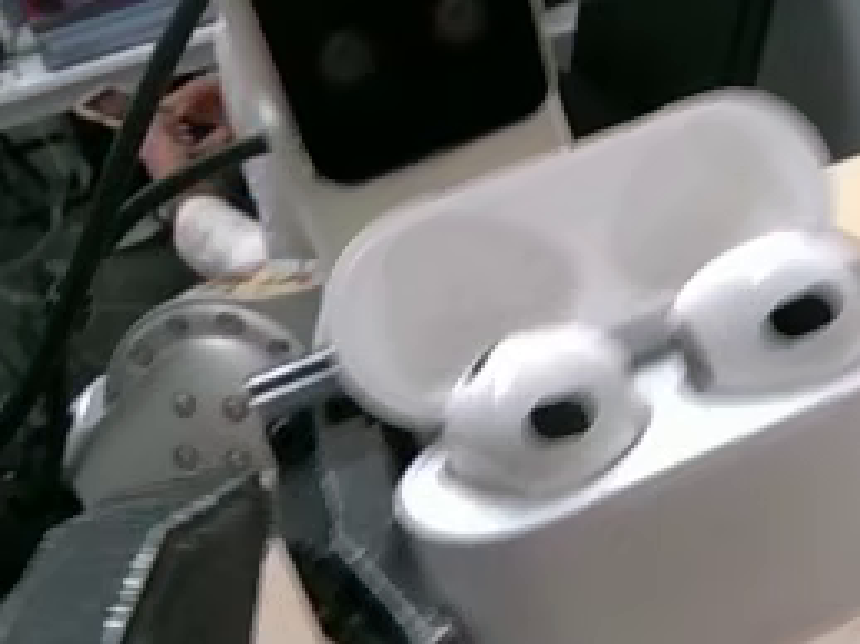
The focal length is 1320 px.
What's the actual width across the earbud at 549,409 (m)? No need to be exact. 0.02
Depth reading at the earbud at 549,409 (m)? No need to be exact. 0.12
